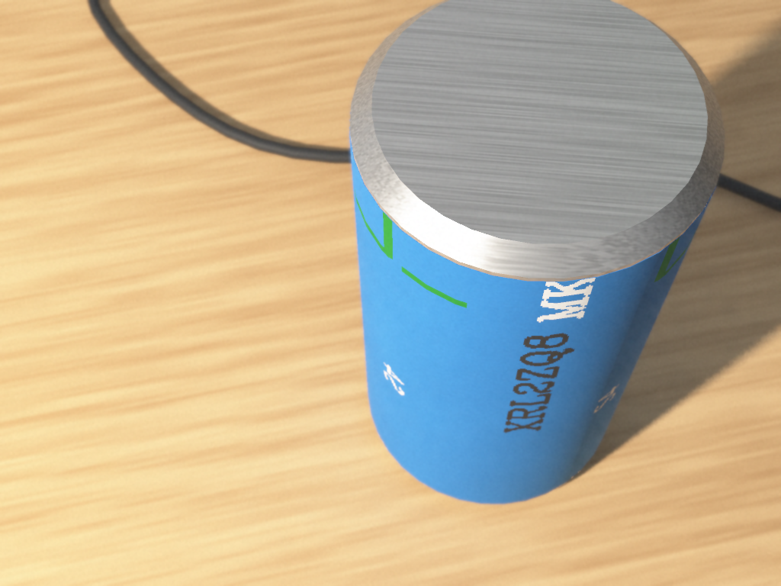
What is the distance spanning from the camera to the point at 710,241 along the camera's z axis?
30.7 cm

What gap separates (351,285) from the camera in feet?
0.985

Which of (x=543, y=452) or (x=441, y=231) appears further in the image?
(x=543, y=452)

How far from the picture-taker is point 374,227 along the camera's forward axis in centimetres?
18.1

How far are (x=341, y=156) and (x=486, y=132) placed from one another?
150 millimetres

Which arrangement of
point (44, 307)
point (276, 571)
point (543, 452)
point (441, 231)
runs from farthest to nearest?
point (44, 307) > point (276, 571) > point (543, 452) > point (441, 231)

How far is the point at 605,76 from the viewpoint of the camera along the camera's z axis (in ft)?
0.589

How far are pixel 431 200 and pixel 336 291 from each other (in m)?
0.135

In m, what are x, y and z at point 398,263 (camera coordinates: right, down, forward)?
(0.001, -0.005, 0.180)

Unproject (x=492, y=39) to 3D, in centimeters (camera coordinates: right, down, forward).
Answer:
(1.8, -4.6, 18.4)

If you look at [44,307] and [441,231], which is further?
[44,307]

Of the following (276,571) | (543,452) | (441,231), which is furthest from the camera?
(276,571)

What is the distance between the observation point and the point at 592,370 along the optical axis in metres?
0.199

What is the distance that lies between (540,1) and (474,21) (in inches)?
0.53

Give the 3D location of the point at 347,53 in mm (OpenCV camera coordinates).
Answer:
(-15, -82, 346)

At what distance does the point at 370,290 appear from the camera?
206 mm

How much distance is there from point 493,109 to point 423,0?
0.195 meters

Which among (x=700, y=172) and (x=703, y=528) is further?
(x=703, y=528)

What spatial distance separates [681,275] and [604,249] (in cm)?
14.7

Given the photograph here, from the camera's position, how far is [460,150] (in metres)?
0.172

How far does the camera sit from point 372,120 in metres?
0.175

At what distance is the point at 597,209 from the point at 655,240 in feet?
0.035

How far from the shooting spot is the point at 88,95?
338mm
